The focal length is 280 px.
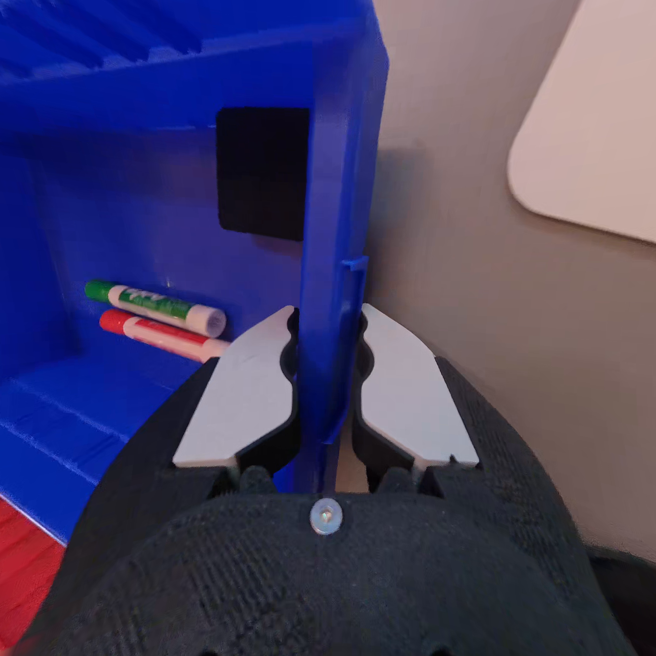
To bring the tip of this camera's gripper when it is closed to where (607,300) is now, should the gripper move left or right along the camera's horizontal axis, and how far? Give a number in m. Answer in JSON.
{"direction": "right", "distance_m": 0.109}

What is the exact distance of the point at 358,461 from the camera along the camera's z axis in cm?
18.1

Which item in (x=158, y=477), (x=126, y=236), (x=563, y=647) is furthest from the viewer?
(x=126, y=236)

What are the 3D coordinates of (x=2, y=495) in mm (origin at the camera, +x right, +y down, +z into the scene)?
(-181, 93, 153)

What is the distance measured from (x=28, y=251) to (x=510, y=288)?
334 millimetres

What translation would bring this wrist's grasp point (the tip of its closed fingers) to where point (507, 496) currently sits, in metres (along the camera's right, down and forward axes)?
(0.037, 0.044, -0.088)

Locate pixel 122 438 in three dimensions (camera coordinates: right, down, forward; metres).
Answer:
(-0.140, 0.076, 0.188)

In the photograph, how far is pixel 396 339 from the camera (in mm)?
104

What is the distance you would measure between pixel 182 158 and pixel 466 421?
0.183m

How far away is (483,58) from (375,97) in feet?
0.173

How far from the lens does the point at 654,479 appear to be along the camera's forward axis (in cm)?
11.9

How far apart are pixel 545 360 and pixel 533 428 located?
0.036 meters

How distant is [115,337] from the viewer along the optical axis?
0.228 metres

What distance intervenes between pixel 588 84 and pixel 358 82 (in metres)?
0.081

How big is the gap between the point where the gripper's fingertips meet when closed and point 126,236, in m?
0.153

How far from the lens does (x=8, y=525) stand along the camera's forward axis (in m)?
0.354

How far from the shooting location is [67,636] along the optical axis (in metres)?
0.038

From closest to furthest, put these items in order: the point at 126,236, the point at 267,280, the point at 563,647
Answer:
the point at 563,647 < the point at 267,280 < the point at 126,236

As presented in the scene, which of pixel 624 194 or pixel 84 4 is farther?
pixel 624 194

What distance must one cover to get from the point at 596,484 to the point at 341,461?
0.429ft

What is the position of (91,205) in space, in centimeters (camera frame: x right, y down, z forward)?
(-16.5, -8.5, 19.2)

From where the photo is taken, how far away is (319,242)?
0.090m

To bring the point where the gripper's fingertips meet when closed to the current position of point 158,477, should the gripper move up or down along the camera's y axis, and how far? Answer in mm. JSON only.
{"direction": "down", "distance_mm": 41}

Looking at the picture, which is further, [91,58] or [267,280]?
[267,280]

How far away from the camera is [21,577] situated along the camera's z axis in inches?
13.23

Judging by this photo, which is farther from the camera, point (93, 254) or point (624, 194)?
point (93, 254)

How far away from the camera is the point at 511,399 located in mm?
132
